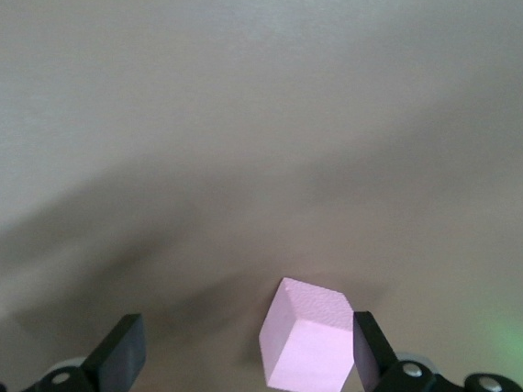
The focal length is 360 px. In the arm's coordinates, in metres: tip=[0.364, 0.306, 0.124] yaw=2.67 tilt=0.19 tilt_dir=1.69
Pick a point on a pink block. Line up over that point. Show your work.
Pink block: pixel (306, 330)
Going straight down, the gripper lands at: (242, 219)
Offset right in the picture ~ 0.042 m
Offset up in the picture ~ -0.065 m
Picture right, in the arm's axes = (cos(yaw), sin(yaw)) = (cos(2.67), sin(2.67)) = (-0.891, 0.454)
Picture up, in the arm's axes = (-sin(yaw), cos(yaw)) = (-0.454, -0.891)
Move = offset right * picture right + offset up * picture up = 0.042 * (-0.891, 0.454) + (-0.065) * (-0.454, -0.891) = (-0.008, 0.077) m
Goal = tip + move = (0.364, 0.306) + (-0.008, 0.077) = (0.356, 0.383) m
Length of the move = sqrt((-0.008)**2 + 0.077**2) = 0.077 m
Lined up before moving (within 0.02 m)? 0.077 >= 0.02, so no
